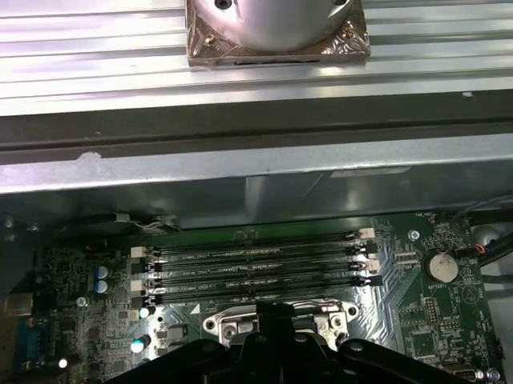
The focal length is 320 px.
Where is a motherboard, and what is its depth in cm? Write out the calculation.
Position in the image: (120, 302)
Endpoints: (33, 298), (485, 298)
Apparent span = 485 - 33 = 452 px
Real span ≈ 29.6 cm
Depth = focal length · real span / apparent span = 320 · 29.6 / 452 = 21.0 cm
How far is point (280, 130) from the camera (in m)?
0.077
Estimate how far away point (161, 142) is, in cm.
7.6
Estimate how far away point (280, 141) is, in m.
0.077
